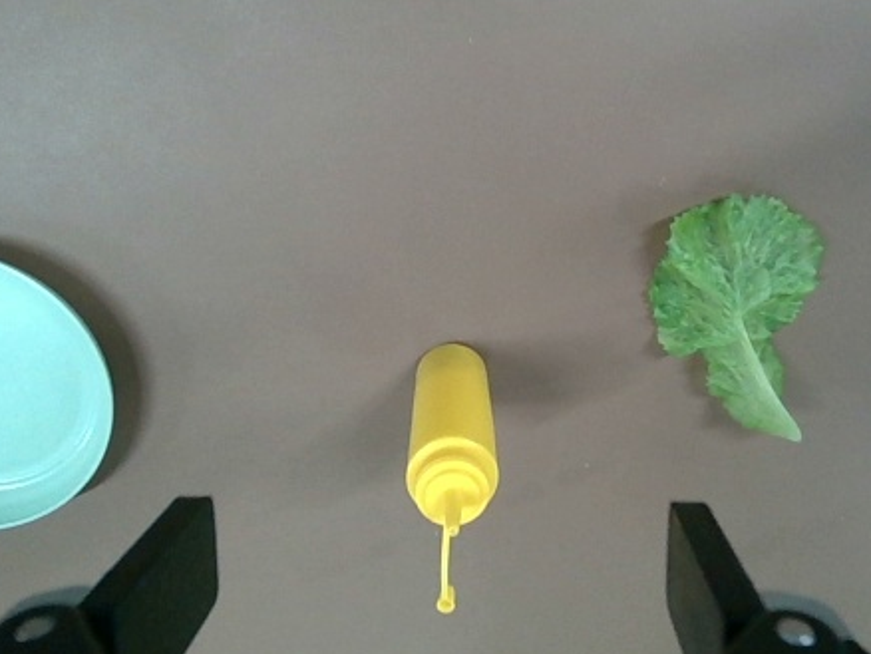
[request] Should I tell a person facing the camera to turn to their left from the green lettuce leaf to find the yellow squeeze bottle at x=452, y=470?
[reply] No.
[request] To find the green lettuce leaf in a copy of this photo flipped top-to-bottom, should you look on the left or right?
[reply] Right.
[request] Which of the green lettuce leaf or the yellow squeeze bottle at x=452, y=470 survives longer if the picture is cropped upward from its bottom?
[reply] The green lettuce leaf.
